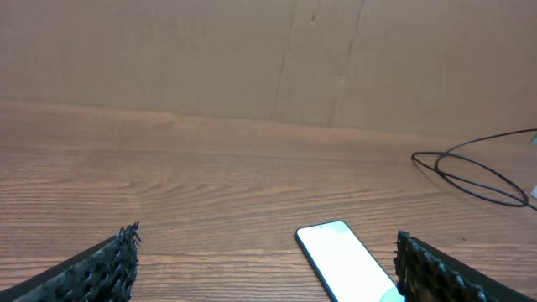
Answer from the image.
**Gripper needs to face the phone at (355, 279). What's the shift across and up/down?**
right: 3.6 inches, down: 7.0 inches

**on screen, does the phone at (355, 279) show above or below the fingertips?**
below

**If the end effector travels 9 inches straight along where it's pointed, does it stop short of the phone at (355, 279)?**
no

